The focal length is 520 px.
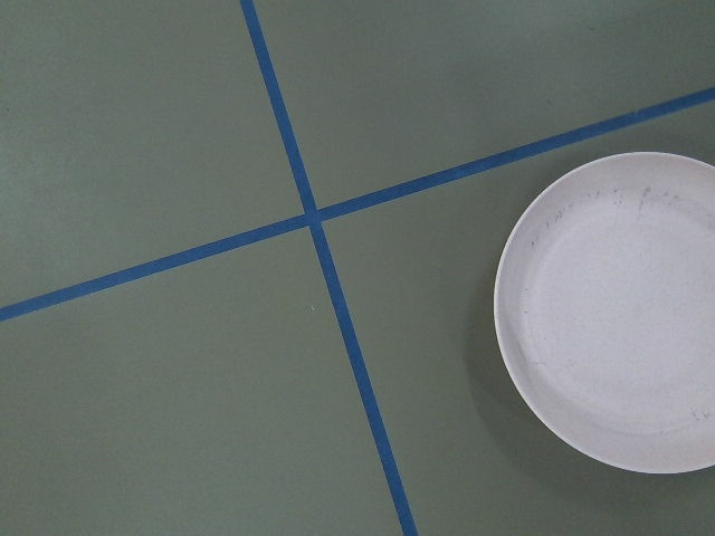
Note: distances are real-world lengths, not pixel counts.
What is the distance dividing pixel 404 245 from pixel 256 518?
0.232 metres

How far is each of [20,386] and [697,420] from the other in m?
0.505

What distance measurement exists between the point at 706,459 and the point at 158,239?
43.3 cm

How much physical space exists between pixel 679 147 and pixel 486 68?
16.5 cm

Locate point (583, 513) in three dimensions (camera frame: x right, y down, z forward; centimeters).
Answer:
(16.7, 17.9, 38.3)

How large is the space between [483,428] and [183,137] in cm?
32.2

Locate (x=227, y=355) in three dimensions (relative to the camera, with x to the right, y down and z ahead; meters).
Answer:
(-0.099, 0.064, 0.395)

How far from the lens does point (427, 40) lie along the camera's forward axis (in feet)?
1.365

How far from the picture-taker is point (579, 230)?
396 millimetres

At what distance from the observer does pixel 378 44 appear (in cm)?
41.6

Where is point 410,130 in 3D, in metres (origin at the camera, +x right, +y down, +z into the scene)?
(0.041, -0.111, 0.410)

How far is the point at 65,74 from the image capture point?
1.363 feet

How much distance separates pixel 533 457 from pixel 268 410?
0.201 m

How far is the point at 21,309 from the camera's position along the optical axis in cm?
39.8

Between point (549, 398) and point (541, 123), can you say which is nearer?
point (549, 398)

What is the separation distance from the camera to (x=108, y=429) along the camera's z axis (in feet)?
1.281

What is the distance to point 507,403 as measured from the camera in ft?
1.285

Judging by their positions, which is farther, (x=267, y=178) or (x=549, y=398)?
(x=267, y=178)

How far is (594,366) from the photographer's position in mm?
387

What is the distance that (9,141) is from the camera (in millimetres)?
411
